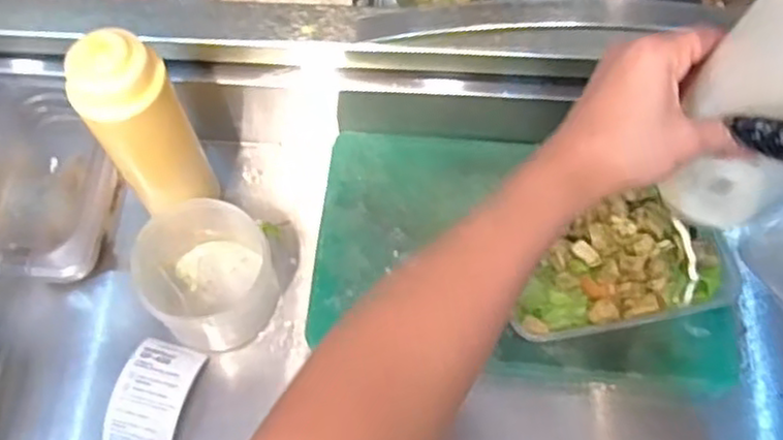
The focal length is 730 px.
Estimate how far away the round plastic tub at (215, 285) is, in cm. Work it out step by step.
Edge pixels: (207, 198), (207, 353)
Actual size ≈ 12.8 cm
Size in pixels = 353 - 198 = 155 px
Distance = focal length * actual size / size in pixels = 730 * 12.8 / 155 = 60.3 cm
